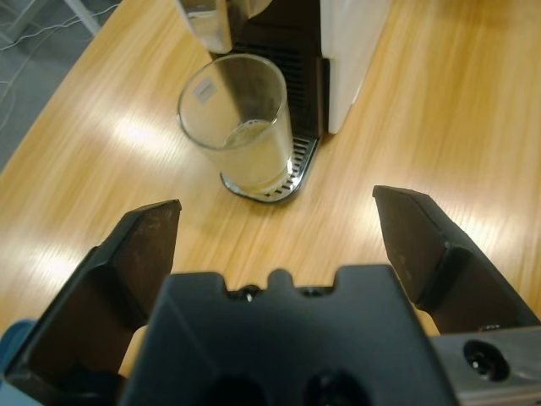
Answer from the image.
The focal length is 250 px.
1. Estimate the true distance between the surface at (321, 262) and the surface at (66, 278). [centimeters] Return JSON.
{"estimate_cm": 27.2}
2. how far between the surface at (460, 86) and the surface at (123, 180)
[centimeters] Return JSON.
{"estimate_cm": 37.5}
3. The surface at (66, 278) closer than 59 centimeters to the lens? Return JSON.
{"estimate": true}
